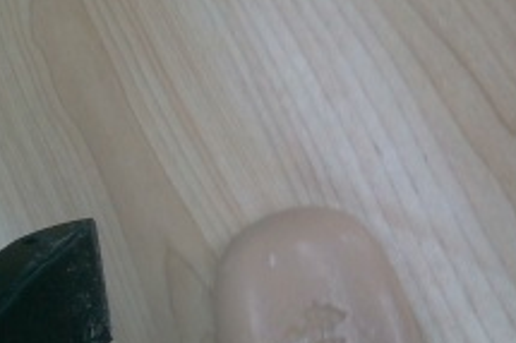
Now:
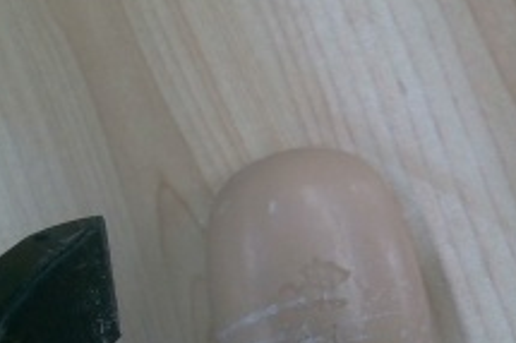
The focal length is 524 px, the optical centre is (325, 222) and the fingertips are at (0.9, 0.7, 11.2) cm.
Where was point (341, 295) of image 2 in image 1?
[340, 333]
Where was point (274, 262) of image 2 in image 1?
[277, 309]
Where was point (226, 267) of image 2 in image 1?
[234, 318]
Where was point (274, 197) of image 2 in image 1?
[273, 251]
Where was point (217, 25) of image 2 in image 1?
[211, 109]
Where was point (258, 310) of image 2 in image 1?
out of view
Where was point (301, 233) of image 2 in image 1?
[299, 281]
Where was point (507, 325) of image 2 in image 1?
out of view
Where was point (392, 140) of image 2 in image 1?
[373, 196]
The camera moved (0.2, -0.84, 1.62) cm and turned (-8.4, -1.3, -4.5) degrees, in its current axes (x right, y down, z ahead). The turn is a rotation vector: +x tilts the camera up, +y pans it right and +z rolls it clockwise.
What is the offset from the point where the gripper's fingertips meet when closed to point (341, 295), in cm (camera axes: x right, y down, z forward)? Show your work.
In image 1: (340, 333)
Lens distortion: small
Without the rotation = (340, 333) rotated by (8.4, 1.3, 4.5) degrees = (346, 256)
Disparity in y = 256 - 295 = -39 px
Pixels from centre = 256 - 222 = 34 px
Depth = (focal length × move down - pixels from centre × move ahead) / disparity = (524 × (-0.84) - 34 × 1.62) / (-39) = (-440.16 - 55.08) / (-39) = -495.24 / (-39) = 12.7 cm
Right of the camera = (x - centre x) × depth / focal length = (341 - 325) × 12.7 / 524 = 0.4 cm
Down from the camera = (y - centre y) × depth / focal length = (295 - 222) × 12.7 / 524 = 1.8 cm
Offset = (right, down, depth) - fingertips = (0.4, 1.8, 12.7) - (0.9, 0.7, 11.2) = (-0.5, 1.1, 1.5) cm
Between the fingers? maybe
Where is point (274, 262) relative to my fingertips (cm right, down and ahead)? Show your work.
In image 1: (277, 309)
Lens distortion: small
Without the rotation = (277, 309) rotated by (8.4, 1.3, 4.5) degrees = (286, 228)
Disparity in y = 228 - 262 = -34 px
Pixels from centre = 228 - 222 = 6 px
Depth = (focal length × move down - pixels from centre × move ahead) / disparity = (524 × (-0.84) - 6 × 1.62) / (-34) = (-440.16 - 9.72) / (-34) = -449.88 / (-34) = 13.2 cm
Right of the camera = (x - centre x) × depth / focal length = (274 - 325) × 13.2 / 524 = -1.3 cm
Down from the camera = (y - centre y) × depth / focal length = (262 - 222) × 13.2 / 524 = 1.0 cm
Offset = (right, down, depth) - fingertips = (-1.3, 1.0, 13.2) - (0.9, 0.7, 11.2) = (-2.2, 0.3, 2.0) cm
Between the fingers? no
